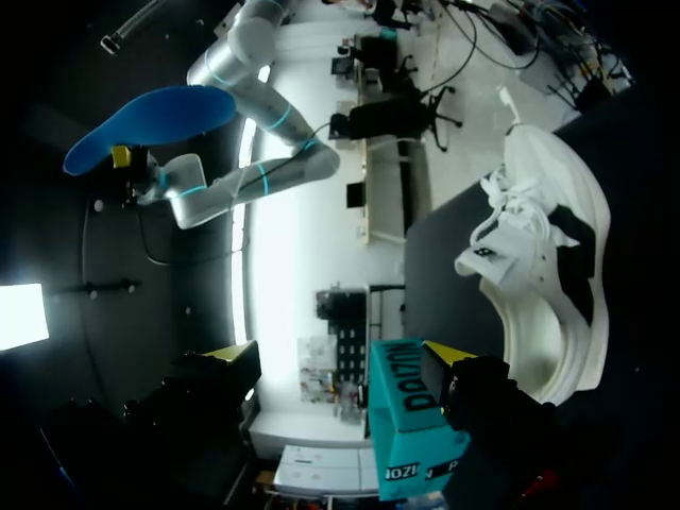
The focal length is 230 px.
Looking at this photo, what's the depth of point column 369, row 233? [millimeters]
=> 2623 mm, roughly.
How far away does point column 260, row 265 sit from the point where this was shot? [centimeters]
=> Its depth is about 321.3 cm.
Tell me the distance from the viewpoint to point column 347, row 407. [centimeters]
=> Point column 347, row 407 sits about 300.1 cm away.
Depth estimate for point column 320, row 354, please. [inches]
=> It's roughly 112.0 in from the lens.
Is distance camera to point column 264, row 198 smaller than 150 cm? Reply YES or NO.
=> NO
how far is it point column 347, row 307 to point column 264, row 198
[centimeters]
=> About 204.5 cm, straight-line.
